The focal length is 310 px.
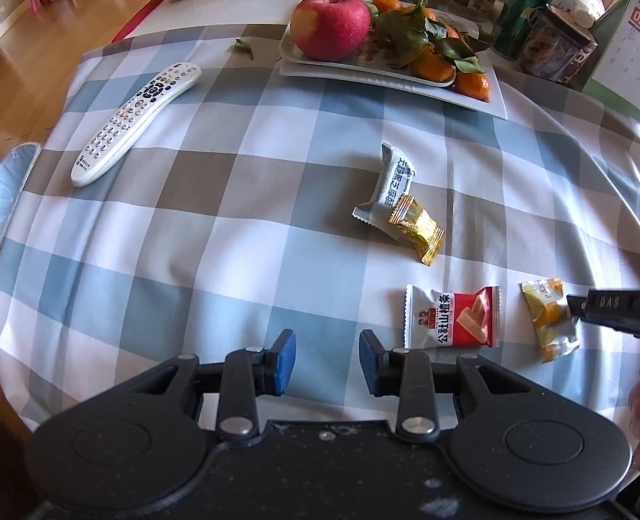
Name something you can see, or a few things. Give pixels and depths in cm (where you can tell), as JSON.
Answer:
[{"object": "white remote", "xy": [134, 120], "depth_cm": 25.7}, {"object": "checked tablecloth", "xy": [221, 220], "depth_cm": 25.2}, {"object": "red-and-white packet", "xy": [452, 318], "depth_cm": 21.8}, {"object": "red apple", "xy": [329, 25], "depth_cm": 21.6}, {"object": "calendar", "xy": [624, 58]}, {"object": "yellow packet", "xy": [547, 320], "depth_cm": 21.5}]

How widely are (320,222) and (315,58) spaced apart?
0.173 metres

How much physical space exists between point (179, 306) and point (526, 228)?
322mm

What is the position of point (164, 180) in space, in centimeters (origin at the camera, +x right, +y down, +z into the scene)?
(-14.9, -7.6, 26.3)

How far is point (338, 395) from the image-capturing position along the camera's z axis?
0.211 m

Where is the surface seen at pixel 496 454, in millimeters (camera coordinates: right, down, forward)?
(35, 38, 45)

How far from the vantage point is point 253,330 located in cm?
22.5

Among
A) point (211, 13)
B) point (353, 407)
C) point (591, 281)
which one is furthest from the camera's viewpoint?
point (211, 13)

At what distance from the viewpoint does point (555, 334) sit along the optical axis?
212 millimetres

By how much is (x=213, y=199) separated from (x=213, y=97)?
13.1 centimetres

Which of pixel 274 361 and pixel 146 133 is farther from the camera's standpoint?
pixel 146 133

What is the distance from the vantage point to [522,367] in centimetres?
21.6

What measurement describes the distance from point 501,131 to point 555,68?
0.147 m

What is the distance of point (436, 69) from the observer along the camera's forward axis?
0.253 meters

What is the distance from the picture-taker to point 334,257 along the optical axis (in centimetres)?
24.3

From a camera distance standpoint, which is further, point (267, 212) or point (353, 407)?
point (267, 212)

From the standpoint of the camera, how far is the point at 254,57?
12.36 inches

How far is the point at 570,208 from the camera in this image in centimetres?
25.6
